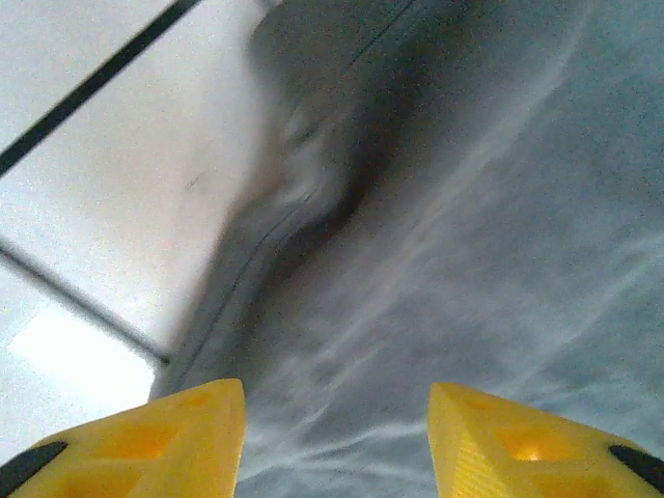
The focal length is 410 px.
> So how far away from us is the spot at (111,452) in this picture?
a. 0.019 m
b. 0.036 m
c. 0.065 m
c
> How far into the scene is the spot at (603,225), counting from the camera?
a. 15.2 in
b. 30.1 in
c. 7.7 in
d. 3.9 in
c
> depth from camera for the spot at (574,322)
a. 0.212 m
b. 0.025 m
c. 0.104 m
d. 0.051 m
a
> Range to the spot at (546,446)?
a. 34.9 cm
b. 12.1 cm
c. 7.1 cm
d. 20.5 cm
c
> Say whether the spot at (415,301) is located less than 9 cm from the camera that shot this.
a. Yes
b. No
b
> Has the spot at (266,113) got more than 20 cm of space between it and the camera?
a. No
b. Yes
a
